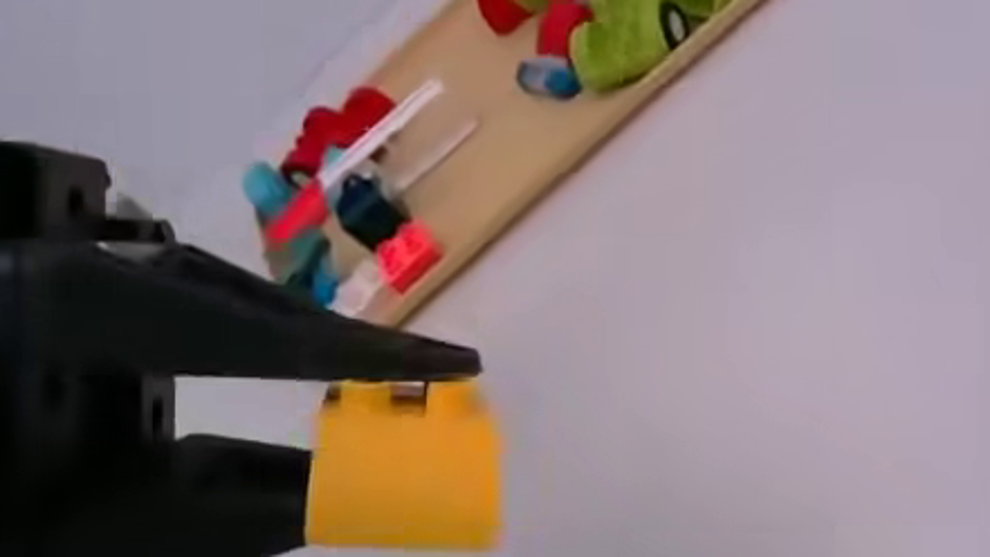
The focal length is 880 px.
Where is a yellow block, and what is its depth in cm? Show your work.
Pixel: (405, 459)
Opposite edges: (313, 466), (497, 466)
Span in pixels = 497 − 313 = 184 px
Actual span ≈ 3.0 cm
Depth = focal length × actual span / span in pixels = 880 × 3.0 / 184 = 14.3 cm
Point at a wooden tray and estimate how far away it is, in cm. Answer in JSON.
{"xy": [530, 142], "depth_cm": 51.2}
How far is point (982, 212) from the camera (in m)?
0.321
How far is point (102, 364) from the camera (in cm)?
14.8
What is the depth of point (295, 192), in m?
0.625
